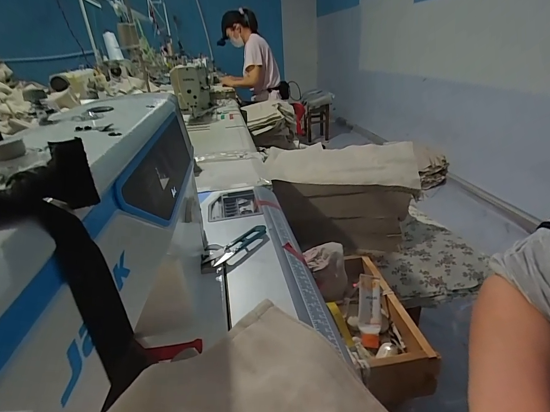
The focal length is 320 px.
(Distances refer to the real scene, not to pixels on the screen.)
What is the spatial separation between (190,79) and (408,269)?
1018 mm

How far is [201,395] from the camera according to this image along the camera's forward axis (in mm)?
264

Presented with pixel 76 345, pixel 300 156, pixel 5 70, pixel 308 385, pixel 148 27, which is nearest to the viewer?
pixel 76 345

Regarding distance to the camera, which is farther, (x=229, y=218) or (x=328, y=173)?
(x=328, y=173)

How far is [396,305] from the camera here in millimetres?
677

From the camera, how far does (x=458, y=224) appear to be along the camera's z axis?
1.748 m

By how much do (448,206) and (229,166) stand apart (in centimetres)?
156.4

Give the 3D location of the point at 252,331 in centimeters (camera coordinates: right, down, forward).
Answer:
(-2.4, 12.9, 32.7)

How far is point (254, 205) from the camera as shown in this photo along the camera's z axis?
0.602 metres

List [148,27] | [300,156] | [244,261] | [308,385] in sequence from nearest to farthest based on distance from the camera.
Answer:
1. [308,385]
2. [244,261]
3. [300,156]
4. [148,27]

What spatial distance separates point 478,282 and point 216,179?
73.4 centimetres

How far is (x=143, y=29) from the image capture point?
2.159m

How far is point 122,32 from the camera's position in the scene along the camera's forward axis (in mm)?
1368

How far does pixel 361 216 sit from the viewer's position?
930mm

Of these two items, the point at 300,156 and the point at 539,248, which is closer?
the point at 539,248

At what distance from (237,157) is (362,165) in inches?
14.10

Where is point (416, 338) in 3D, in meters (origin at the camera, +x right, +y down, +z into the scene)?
(0.268, 0.251, 0.606)

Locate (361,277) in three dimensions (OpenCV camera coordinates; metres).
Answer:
(0.192, 0.159, 0.710)

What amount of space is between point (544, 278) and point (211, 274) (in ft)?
1.176

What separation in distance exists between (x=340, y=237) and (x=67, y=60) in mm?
1824

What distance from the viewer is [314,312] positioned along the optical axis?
0.367 m

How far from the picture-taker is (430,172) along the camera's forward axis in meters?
2.133

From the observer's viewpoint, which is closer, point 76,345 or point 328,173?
point 76,345
